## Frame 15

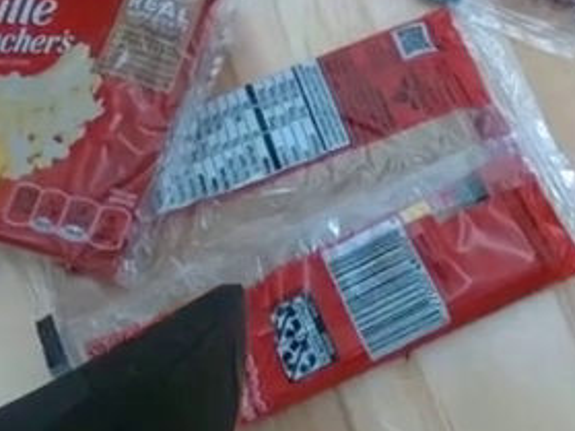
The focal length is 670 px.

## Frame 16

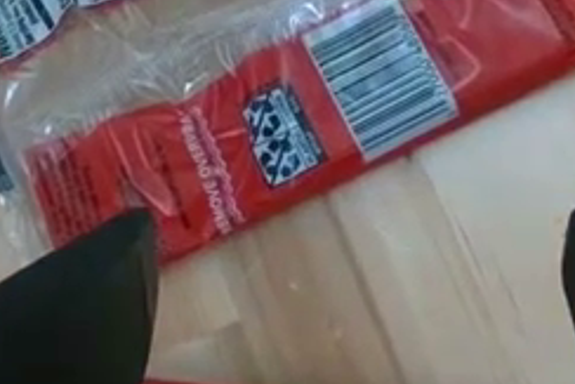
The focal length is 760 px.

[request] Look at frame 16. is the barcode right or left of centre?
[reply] Right
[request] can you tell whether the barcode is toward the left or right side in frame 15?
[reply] Right
